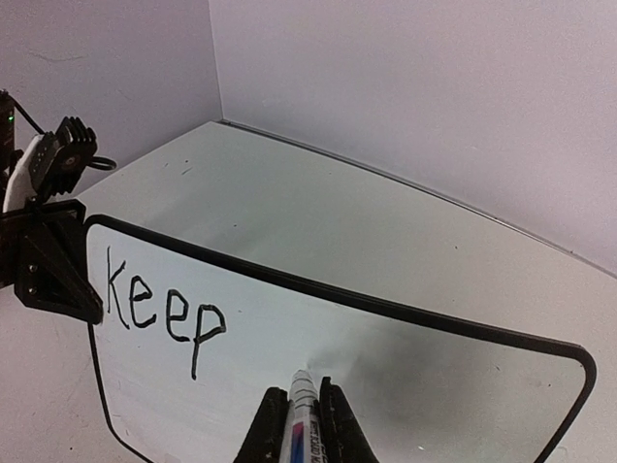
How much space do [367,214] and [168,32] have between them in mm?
570

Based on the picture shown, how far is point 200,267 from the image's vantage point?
0.516 ft

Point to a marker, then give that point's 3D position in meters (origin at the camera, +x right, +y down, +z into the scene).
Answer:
[304, 415], at (-0.001, 0.047, 0.077)

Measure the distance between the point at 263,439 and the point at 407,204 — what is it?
19.20 inches

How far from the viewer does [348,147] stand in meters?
0.642

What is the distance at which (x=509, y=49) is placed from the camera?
360mm

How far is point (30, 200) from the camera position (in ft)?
0.602

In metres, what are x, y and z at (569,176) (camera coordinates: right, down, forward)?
(0.394, -0.084, 0.394)

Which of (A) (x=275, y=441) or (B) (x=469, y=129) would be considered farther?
(B) (x=469, y=129)

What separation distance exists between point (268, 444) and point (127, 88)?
28.34 inches

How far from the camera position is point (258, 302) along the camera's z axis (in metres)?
0.149

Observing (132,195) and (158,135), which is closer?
(132,195)

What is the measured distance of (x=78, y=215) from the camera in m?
0.236

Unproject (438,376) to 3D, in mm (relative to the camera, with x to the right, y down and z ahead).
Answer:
(56, 62, 128)

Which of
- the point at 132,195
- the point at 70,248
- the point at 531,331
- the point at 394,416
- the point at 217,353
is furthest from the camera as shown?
the point at 132,195

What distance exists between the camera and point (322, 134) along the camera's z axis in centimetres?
66.6

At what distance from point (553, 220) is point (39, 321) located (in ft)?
2.578

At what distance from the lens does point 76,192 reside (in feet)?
1.856
